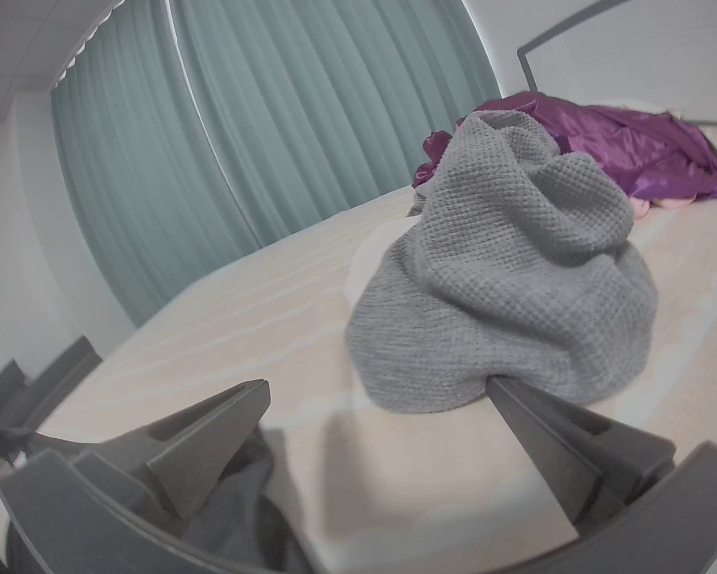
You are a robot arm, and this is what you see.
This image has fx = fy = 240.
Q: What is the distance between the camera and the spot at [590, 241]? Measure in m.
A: 0.07 m.
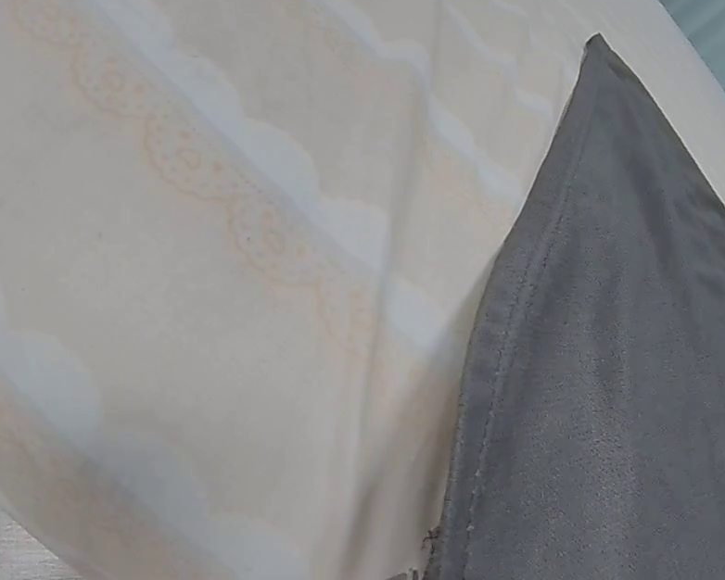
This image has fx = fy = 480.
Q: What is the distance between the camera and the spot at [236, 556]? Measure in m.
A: 0.09 m.
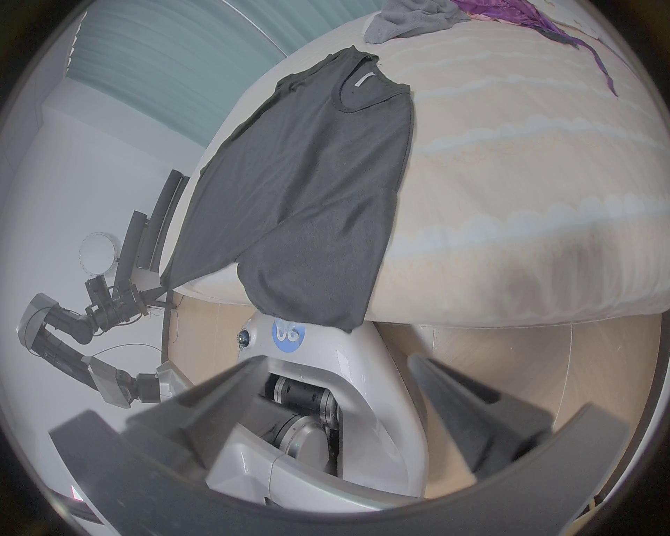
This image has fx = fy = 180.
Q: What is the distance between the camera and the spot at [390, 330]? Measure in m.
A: 0.50 m.
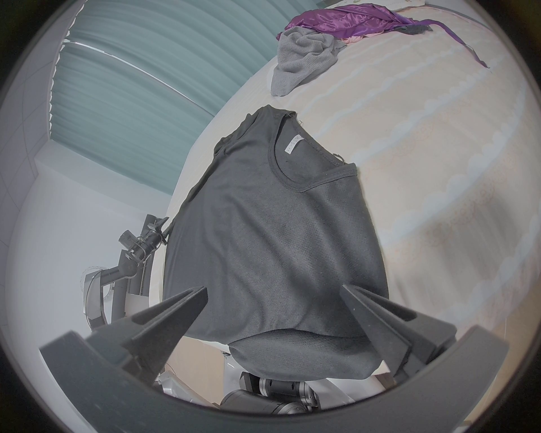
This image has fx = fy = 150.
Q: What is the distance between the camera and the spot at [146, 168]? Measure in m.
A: 1.75 m.
